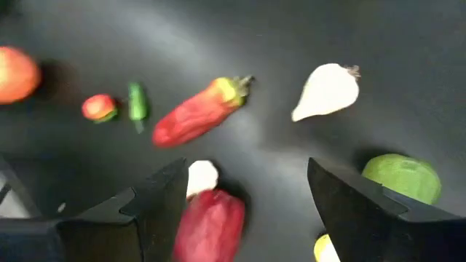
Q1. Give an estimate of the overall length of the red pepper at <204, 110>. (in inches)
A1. 5.3 inches.

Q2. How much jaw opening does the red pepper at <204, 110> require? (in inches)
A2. 1.5 inches.

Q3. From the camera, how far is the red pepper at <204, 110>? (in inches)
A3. 9.7 inches.

